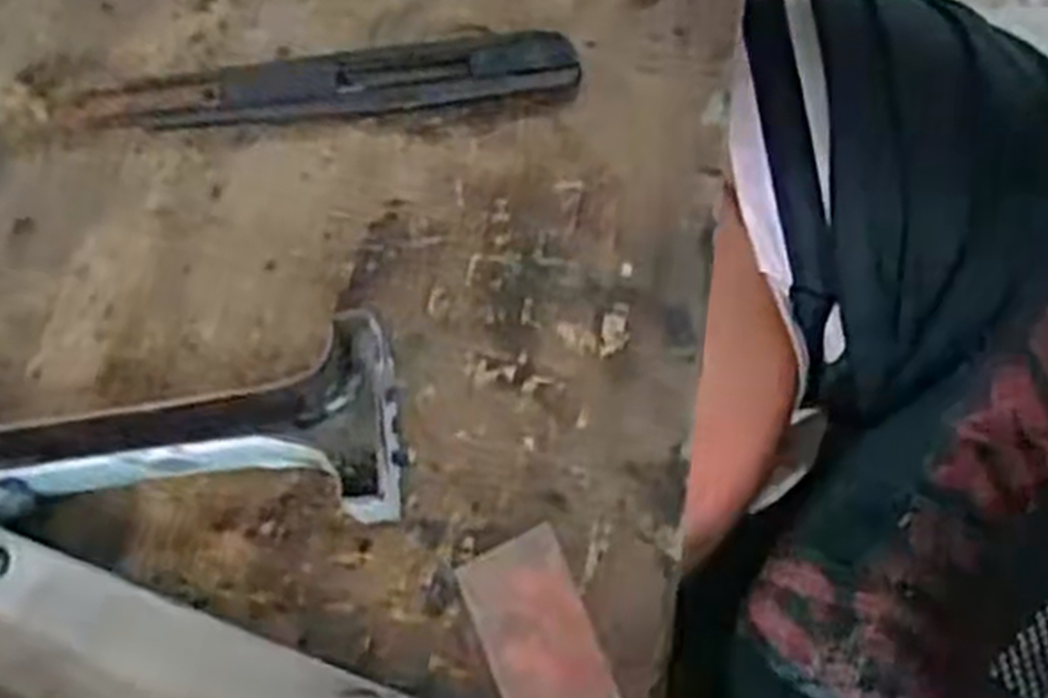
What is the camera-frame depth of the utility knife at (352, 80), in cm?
32.1
